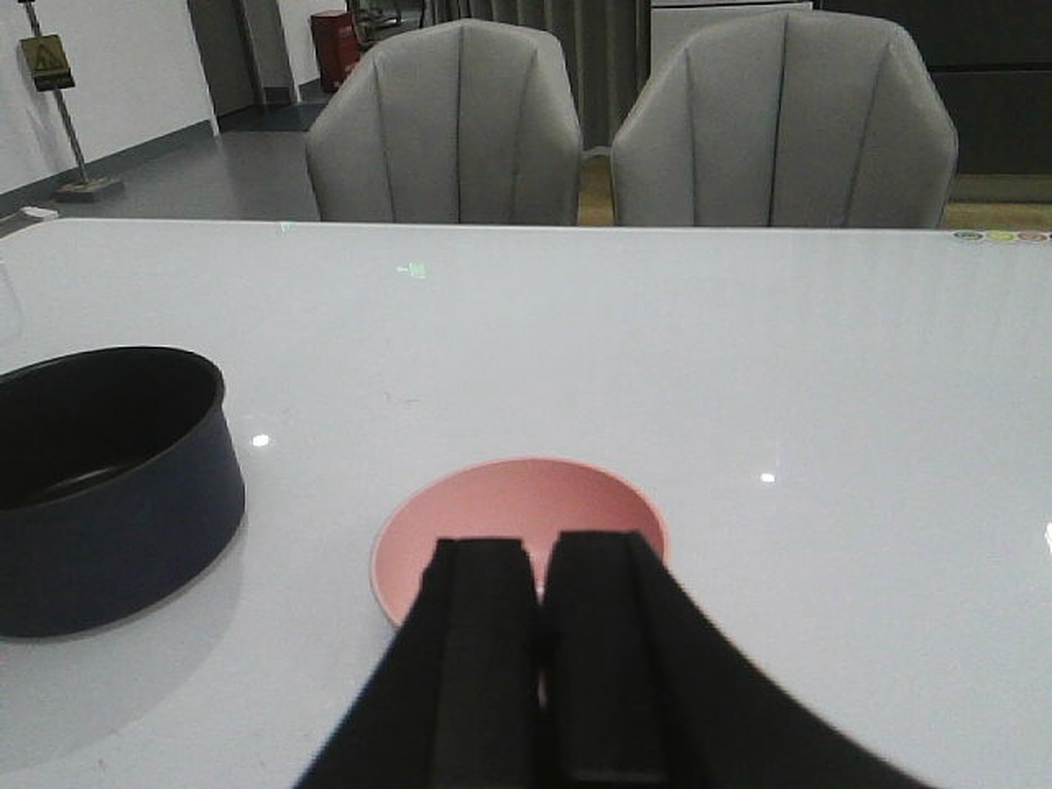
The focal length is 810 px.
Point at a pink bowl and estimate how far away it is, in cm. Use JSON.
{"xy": [531, 500], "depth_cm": 42.9}
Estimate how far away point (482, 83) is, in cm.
134.2
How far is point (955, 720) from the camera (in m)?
0.342
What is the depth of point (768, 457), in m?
0.514
